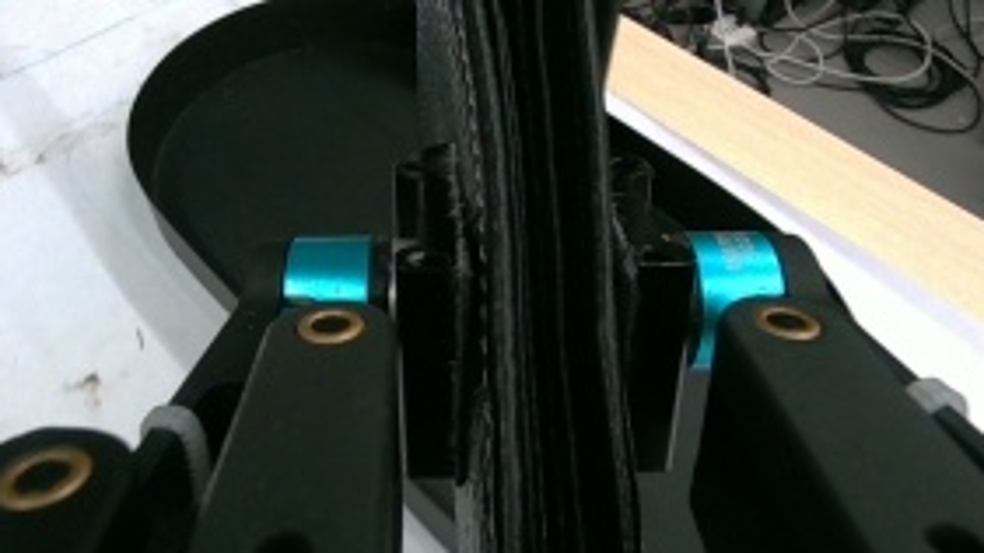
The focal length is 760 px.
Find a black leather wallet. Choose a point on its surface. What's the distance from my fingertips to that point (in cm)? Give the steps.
Where the fingertips would meet: at (514, 295), depth ≈ 11.2 cm
Black leather wallet: at (509, 61), depth ≈ 8.6 cm
Forward = object depth − fingertip depth = 8.6 − 11.2 = -2.6 cm
Right of the fingertips ≈ -0.3 cm
Down from the fingertips ≈ -2.8 cm
Distance = √(forward² + right² + down²) = √((-2.6)² + (-0.3)² + (-2.8)²) = 3.8 cm
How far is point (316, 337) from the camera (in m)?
0.076
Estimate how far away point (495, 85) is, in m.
0.087
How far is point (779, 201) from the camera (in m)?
0.326
